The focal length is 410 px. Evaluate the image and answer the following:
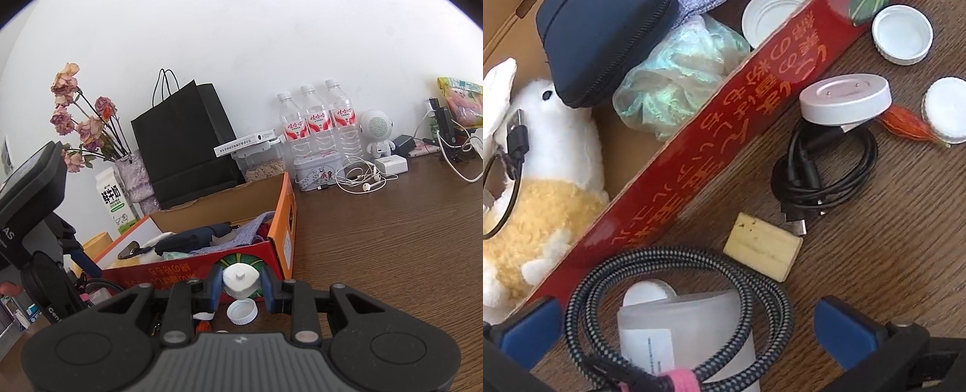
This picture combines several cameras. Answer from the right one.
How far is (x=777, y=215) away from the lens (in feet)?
0.637

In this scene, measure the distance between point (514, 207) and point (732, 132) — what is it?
0.356ft

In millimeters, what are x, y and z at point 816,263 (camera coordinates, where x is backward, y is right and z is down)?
(-186, 43, 31)

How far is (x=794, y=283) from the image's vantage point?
18.8cm

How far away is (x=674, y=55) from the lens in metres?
0.155

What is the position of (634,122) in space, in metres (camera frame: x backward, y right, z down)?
(-0.185, -0.041, -0.034)

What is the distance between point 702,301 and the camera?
14.6 centimetres

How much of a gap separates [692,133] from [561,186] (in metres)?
0.079

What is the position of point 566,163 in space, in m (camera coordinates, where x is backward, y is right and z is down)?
(-0.189, -0.077, -0.016)

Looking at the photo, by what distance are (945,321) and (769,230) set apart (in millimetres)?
95

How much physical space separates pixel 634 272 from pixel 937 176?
14.7cm

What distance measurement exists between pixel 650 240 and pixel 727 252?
4.2 cm

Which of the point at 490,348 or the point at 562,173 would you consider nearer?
the point at 490,348

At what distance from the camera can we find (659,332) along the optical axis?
0.455ft

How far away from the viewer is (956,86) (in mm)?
163

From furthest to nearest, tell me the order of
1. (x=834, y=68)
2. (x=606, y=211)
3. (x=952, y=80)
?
(x=834, y=68), (x=952, y=80), (x=606, y=211)

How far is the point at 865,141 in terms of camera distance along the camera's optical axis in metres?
0.174

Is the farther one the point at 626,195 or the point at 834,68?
the point at 834,68

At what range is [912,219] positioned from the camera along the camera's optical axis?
0.174m

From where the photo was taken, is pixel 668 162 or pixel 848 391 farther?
pixel 668 162

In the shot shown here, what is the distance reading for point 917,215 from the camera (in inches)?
6.81

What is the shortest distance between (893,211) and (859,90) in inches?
2.25

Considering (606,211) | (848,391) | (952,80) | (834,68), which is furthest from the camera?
(834,68)
